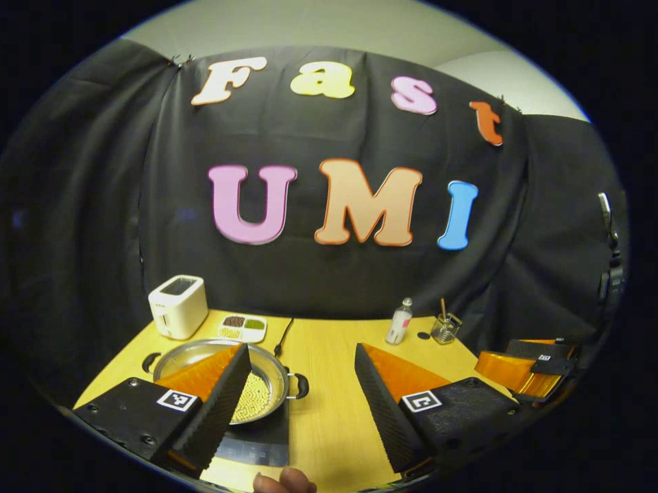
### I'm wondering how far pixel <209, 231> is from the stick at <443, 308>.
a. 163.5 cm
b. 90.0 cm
b

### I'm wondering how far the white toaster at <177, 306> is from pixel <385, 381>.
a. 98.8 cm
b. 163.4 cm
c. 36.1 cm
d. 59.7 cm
d

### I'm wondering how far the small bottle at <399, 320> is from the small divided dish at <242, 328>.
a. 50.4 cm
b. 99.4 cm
a

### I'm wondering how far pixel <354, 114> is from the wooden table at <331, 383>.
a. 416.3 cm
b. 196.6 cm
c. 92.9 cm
c

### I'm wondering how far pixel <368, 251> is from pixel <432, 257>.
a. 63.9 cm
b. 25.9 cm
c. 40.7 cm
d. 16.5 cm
b

